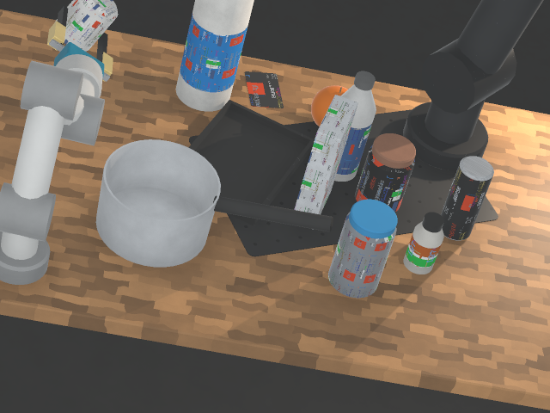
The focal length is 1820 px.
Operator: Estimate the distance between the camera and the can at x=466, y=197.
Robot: 2.72 m
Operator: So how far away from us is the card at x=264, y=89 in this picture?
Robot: 2.95 m
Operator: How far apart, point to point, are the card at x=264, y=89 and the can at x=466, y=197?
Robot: 0.42 m
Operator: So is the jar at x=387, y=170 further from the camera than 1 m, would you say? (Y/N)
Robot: Y
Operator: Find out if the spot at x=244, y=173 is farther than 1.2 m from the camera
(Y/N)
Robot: Y
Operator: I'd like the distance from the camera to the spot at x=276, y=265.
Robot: 2.66 m
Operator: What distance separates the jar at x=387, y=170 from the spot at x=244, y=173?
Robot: 0.23 m
